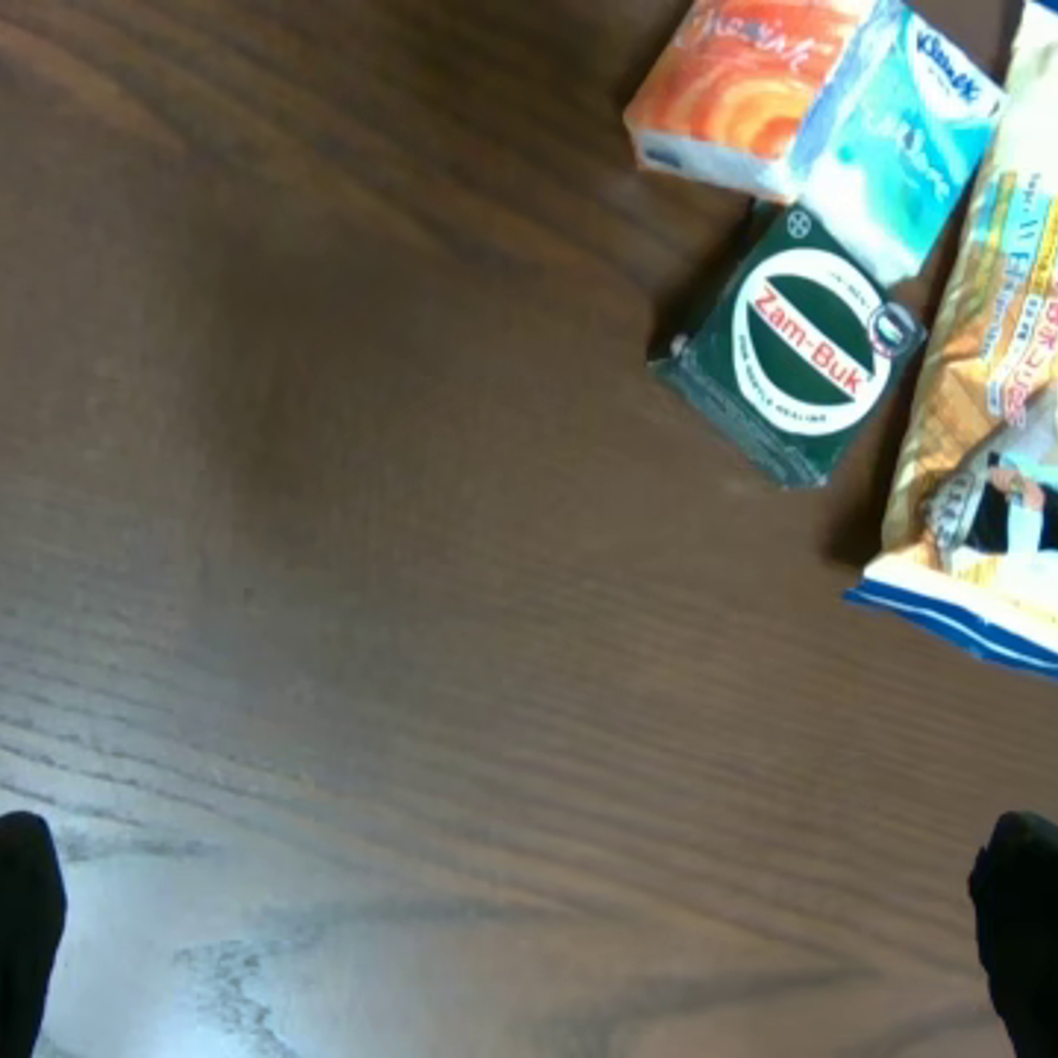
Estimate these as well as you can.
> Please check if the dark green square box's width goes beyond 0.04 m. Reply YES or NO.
YES
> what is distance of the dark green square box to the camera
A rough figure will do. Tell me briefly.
The depth is 0.29 m.
